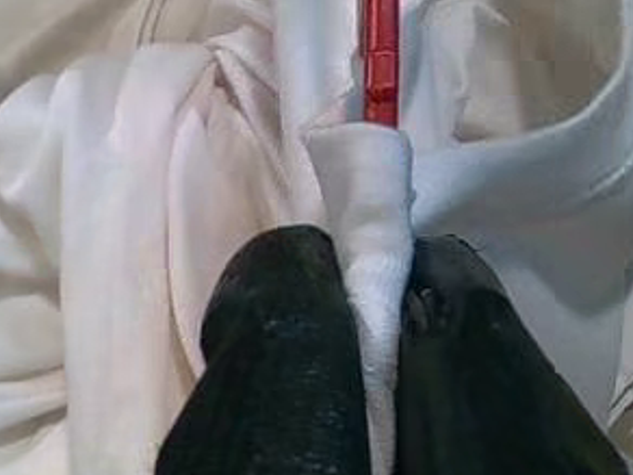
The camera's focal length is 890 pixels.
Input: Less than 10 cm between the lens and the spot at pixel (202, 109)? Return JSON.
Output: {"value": false}
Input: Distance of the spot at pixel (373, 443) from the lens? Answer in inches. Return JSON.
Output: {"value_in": 3.0}
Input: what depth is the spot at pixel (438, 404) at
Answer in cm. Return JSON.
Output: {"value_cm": 6.8}
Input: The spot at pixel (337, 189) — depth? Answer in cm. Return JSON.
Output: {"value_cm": 8.8}
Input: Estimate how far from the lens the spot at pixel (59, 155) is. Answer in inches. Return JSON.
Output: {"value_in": 7.5}
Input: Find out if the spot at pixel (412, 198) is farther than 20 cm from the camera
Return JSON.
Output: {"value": false}
